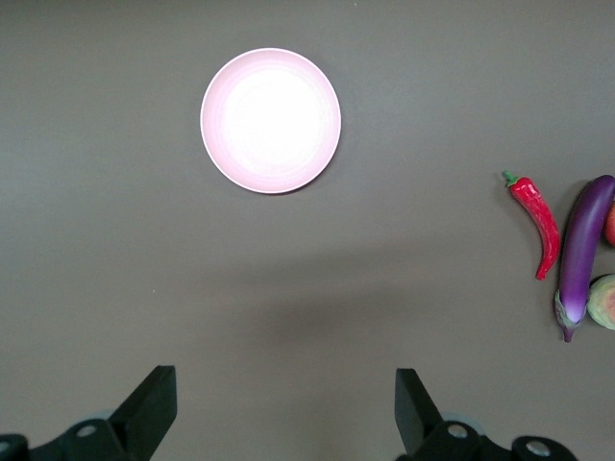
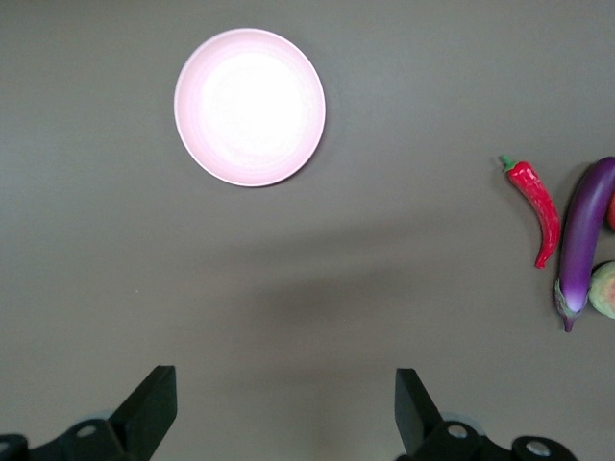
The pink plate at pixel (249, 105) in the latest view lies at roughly 49.7 centimetres from the camera.
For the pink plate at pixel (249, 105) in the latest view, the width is 19.7 centimetres.
